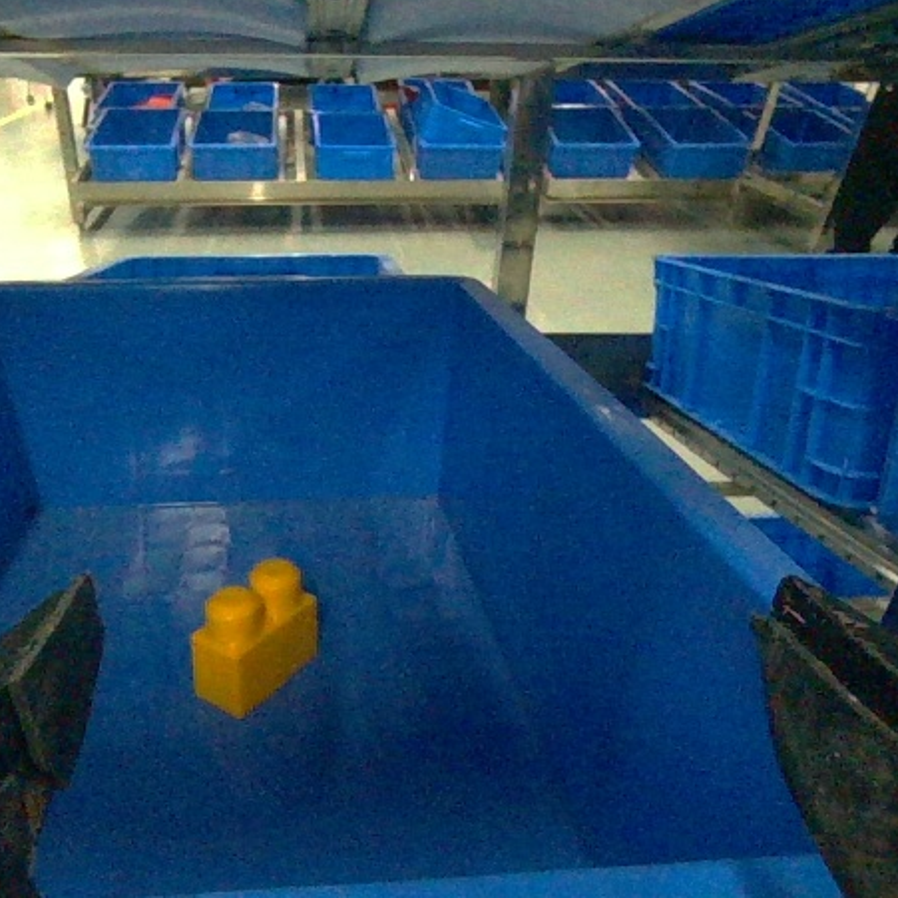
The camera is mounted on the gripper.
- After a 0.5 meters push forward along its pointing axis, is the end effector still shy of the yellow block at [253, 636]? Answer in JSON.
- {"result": false}
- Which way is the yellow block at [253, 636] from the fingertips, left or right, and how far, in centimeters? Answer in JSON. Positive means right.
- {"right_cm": -5.6}
